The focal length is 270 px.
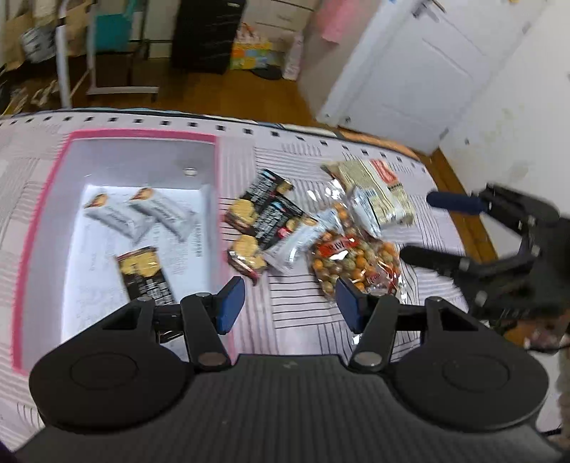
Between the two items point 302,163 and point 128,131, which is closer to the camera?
point 128,131

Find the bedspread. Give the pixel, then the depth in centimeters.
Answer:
[292, 321], 32.6 centimeters

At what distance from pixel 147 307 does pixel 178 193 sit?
12.65 inches

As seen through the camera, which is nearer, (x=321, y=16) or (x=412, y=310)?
(x=412, y=310)

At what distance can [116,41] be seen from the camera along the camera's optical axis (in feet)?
2.94

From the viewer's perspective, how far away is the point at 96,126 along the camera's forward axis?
0.38 m

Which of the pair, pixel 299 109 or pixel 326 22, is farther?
pixel 299 109

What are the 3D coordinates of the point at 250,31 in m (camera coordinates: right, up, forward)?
(-0.239, 1.200, 1.364)

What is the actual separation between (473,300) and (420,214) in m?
0.46

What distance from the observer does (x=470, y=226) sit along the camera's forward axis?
145.4 centimetres

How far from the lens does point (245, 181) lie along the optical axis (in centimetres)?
42.9

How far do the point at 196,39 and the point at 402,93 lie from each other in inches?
47.22

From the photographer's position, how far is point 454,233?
563mm

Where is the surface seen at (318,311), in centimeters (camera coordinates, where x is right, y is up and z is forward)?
(4.1, -12.3, 34.4)

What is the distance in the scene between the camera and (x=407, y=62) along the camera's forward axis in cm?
113.1

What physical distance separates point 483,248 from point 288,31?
1898 millimetres

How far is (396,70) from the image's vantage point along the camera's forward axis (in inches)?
46.28

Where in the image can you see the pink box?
(46,199)

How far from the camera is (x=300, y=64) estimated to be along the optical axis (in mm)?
1567
